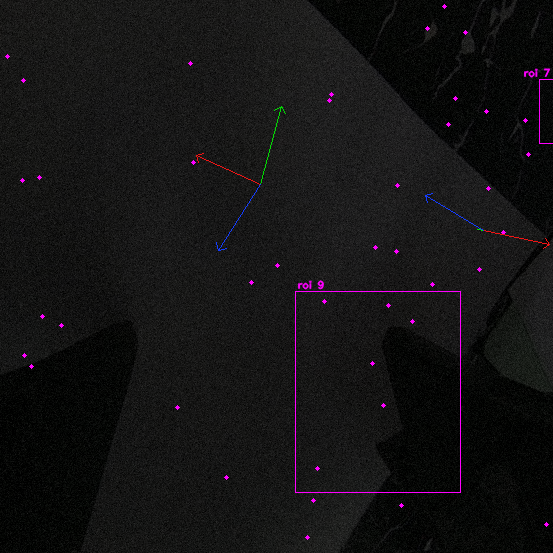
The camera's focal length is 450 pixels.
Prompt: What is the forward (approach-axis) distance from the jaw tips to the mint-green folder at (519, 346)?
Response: 6.6 centimetres

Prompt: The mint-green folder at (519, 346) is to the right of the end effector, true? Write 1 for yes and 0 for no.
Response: 1

